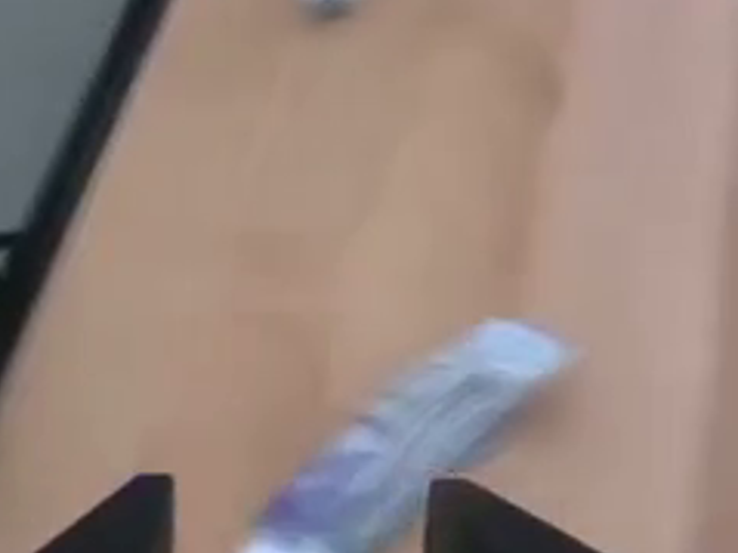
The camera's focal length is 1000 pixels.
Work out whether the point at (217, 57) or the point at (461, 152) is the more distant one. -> point at (217, 57)
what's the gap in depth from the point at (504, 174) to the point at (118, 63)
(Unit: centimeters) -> 7.7
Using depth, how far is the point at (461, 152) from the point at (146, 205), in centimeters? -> 10.2
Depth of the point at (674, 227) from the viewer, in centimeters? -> 27.2
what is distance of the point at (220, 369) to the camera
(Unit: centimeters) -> 28.2
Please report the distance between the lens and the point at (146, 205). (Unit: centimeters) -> 32.6
